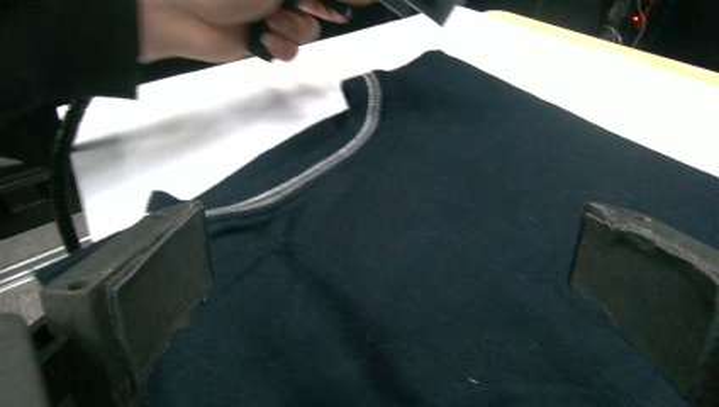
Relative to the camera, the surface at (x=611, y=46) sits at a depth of 41.8 cm.
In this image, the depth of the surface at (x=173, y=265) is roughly 7.6 cm.
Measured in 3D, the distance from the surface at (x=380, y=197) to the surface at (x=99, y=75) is 17.3 cm.
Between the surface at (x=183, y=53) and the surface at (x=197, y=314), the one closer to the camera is the surface at (x=197, y=314).
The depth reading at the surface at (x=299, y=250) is 18.9 cm.
